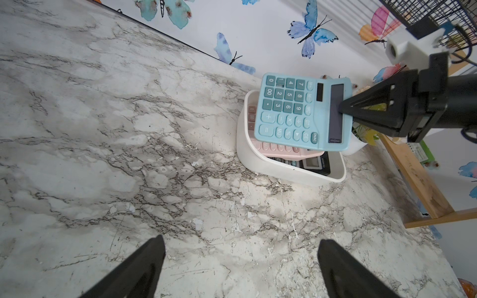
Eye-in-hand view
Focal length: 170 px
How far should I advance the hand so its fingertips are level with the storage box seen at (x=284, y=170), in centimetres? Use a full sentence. The along-axis distance from the fingertips to the storage box seen at (x=284, y=170) works out to 18.8 cm.
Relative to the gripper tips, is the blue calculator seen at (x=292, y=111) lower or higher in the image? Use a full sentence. In the image, the blue calculator seen at (x=292, y=111) appears higher than the gripper tips.
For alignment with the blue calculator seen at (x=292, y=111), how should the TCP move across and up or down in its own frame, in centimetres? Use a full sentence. To center the blue calculator seen at (x=292, y=111) on the tool axis, the gripper moves 7.8 cm to the right and 2.5 cm up.
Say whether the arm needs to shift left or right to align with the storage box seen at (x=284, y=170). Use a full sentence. For alignment with the storage box seen at (x=284, y=170), the direction of travel is right.
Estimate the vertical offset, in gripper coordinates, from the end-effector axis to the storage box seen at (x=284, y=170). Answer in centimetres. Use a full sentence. The TCP, moving up or down in the end effector's frame to center on the storage box seen at (x=284, y=170), needs to go 7.4 cm down.
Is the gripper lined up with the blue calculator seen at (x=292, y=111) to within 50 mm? No
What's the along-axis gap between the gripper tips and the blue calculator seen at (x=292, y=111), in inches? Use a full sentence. The forward offset of the blue calculator seen at (x=292, y=111) from the gripper's fingertips along the approach axis is 7.4 in.
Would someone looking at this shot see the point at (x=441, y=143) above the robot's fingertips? Yes.
